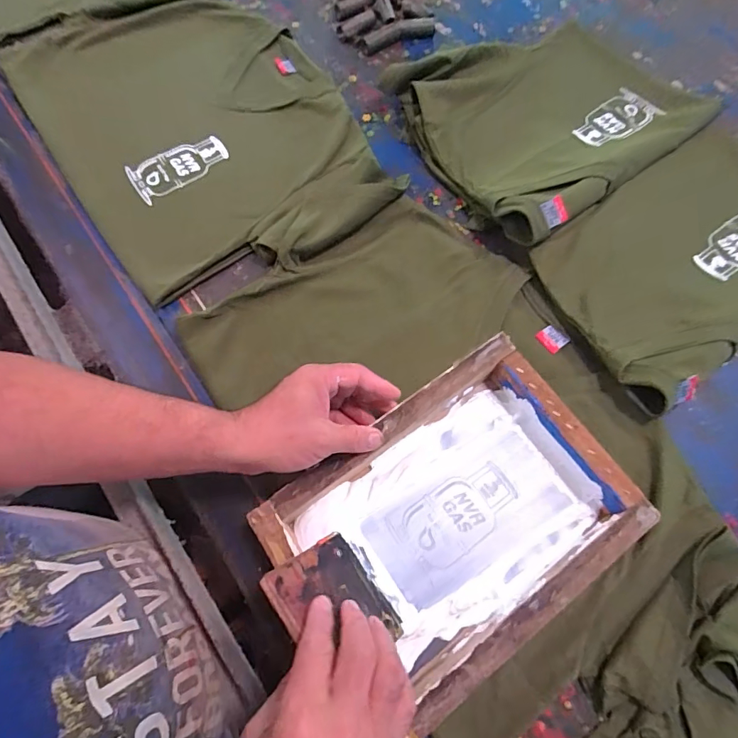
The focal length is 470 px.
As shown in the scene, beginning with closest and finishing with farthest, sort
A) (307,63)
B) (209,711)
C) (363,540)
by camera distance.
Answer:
(209,711) → (363,540) → (307,63)

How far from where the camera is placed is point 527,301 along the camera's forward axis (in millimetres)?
540

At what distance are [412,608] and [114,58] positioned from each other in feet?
2.779

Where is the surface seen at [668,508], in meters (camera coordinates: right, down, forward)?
(0.287, 0.134, 0.445)

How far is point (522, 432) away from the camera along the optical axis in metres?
0.483

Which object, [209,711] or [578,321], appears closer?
[209,711]

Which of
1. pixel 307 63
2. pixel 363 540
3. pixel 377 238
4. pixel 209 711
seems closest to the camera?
pixel 209 711

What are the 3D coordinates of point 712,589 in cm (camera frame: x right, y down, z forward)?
(30.5, 19.6, 41.0)

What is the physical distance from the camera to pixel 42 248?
58.9 cm

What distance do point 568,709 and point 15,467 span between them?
1.593 feet

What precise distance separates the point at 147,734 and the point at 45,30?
3.066 feet

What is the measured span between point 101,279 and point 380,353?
35.0 cm

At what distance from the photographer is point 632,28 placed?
2.345 ft

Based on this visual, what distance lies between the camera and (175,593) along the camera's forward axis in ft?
1.271

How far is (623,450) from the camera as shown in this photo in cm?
47.1

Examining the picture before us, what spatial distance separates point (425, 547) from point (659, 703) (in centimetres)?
22.2

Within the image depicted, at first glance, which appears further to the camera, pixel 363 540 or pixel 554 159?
pixel 554 159

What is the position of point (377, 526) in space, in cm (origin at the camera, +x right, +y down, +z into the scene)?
(0.8, 15.2, 44.7)

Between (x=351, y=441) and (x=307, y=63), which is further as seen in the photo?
(x=307, y=63)

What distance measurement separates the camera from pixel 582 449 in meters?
0.435

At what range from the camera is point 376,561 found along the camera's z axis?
1.420ft

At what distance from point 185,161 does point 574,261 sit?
1.677 ft

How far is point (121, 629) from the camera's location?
306mm
